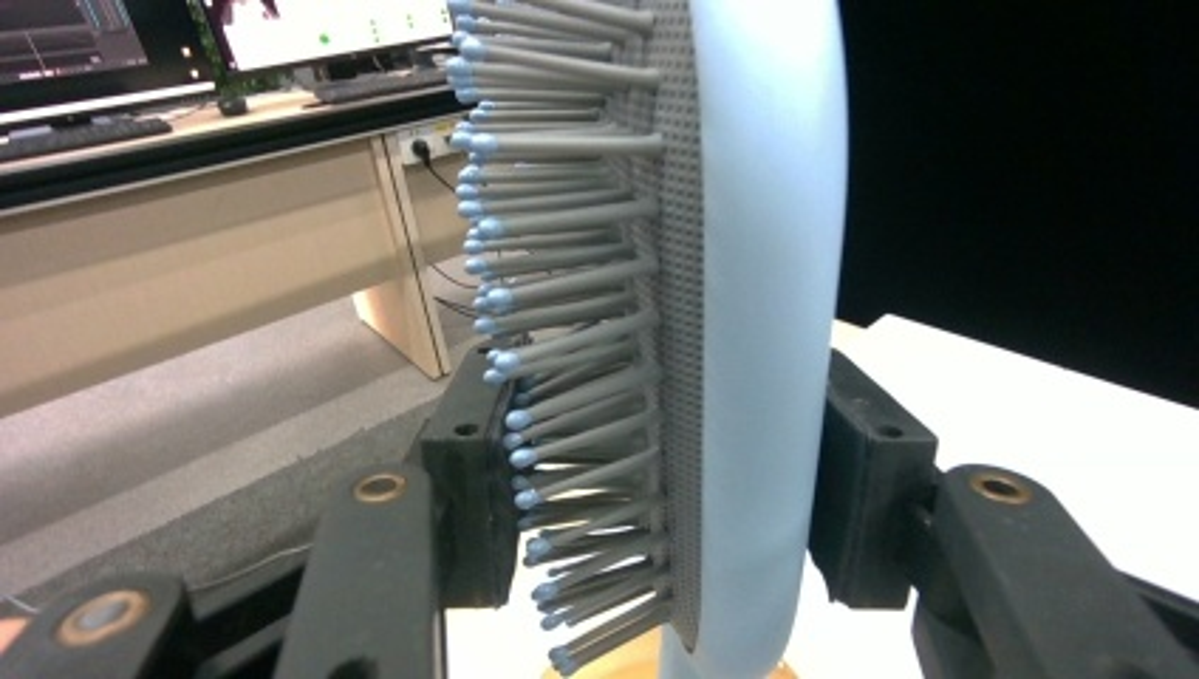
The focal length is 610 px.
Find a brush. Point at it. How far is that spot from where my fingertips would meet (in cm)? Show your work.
Where the fingertips would meet: pixel (655, 375), depth ≈ 11.2 cm
Brush: pixel (651, 210), depth ≈ 7.2 cm
Forward = object depth − fingertip depth = 7.2 − 11.2 = -4.0 cm
Right of the fingertips ≈ -0.4 cm
Down from the fingertips ≈ -2.2 cm
Straight-line distance = √(forward² + right² + down²) = √((-4.0)² + (-0.4)² + (-2.2)²) = 4.6 cm
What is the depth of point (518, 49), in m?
0.07
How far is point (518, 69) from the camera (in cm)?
7.3
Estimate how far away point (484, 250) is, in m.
0.08
